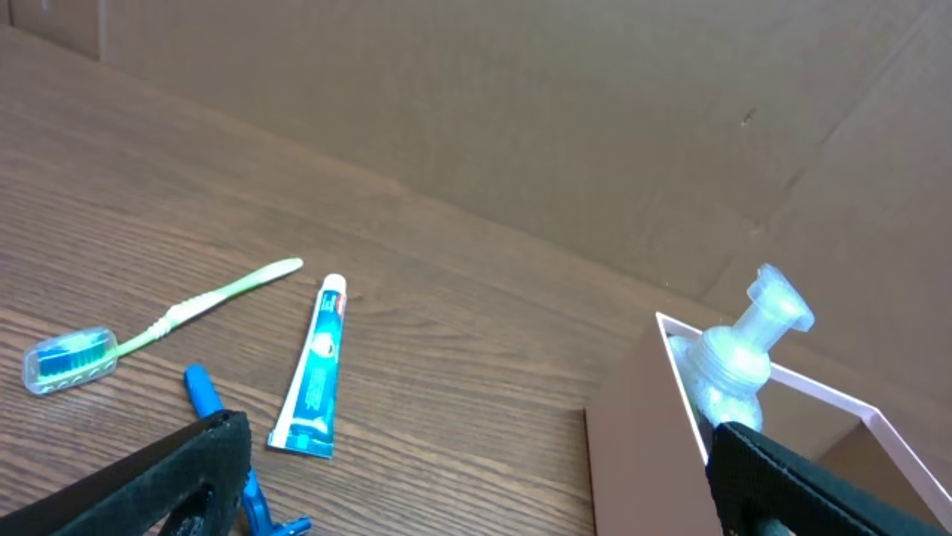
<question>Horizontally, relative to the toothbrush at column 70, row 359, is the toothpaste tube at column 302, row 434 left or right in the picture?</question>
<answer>Right.</answer>
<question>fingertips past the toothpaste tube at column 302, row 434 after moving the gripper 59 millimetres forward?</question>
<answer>No.</answer>
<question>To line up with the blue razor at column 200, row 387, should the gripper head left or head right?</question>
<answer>Left.</answer>
